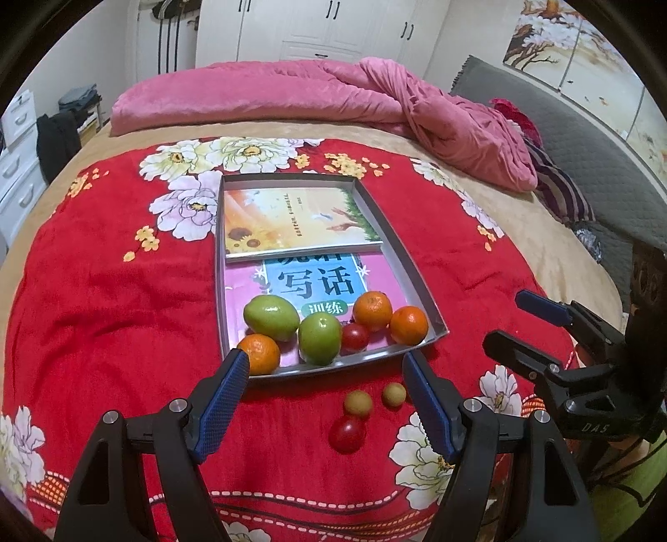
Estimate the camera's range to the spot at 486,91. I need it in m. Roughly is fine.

1.24 m

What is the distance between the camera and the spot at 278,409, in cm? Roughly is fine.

20 cm

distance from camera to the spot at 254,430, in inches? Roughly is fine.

7 in

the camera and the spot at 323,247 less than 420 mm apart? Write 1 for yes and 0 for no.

1

